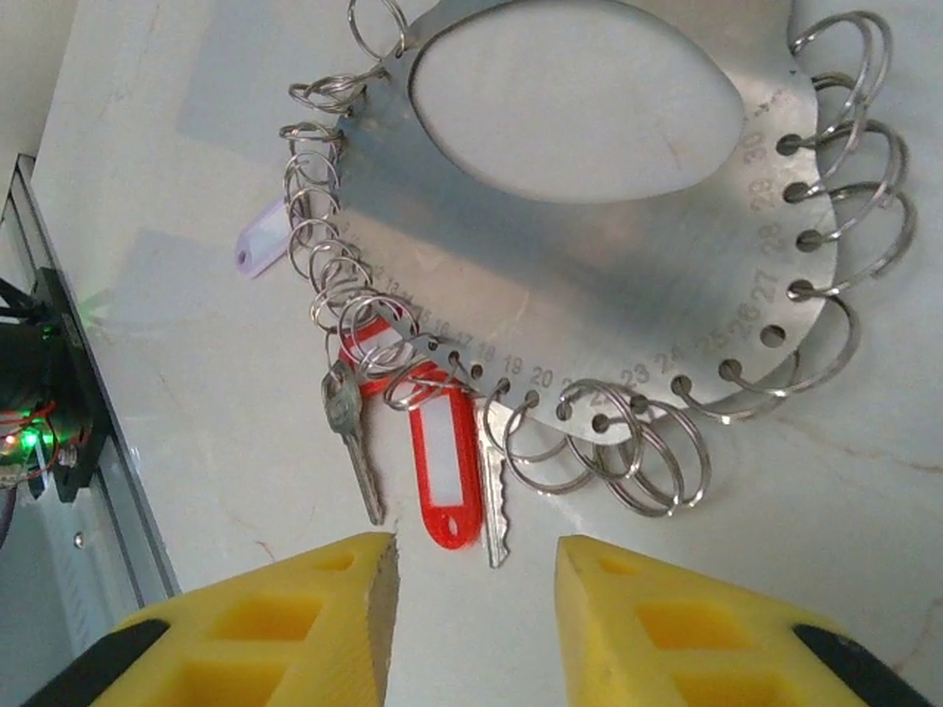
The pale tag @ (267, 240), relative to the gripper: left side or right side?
left
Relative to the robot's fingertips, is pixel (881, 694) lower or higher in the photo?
Lower.
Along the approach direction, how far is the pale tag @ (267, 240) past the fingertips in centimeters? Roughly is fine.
16
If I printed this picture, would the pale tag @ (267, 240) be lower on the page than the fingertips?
No.
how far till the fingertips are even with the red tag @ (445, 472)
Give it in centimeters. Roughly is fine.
6
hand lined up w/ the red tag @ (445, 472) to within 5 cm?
Yes.
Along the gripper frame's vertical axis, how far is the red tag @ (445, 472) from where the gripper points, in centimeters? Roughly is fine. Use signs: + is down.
3
